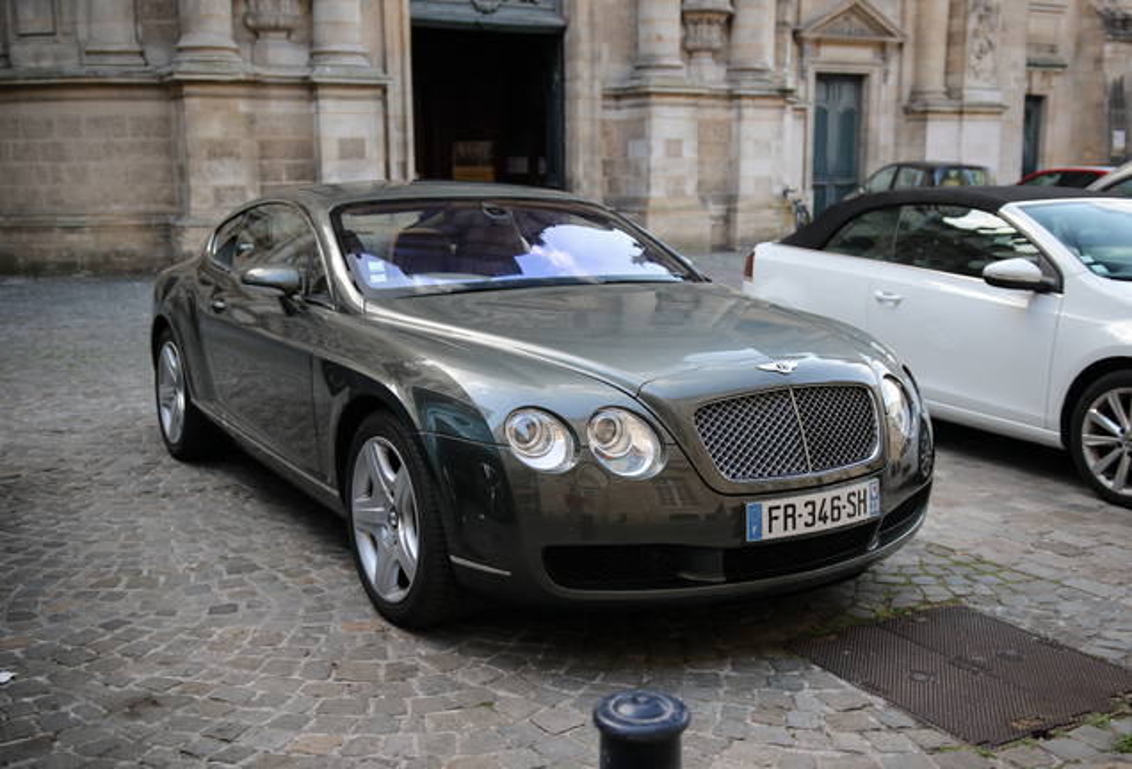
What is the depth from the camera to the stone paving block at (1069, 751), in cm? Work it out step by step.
Edge pixels: (1039, 743), (1099, 755)
Physical size across the line of sight ≈ 16.9 cm
Apparent size = √((1099 - 1039)² + (755 - 743)²) = 61 px
Focal length ≈ 1110 px
Distance = focal length × physical size / apparent size = 1110 × 16.9 / 61 = 307.5 cm
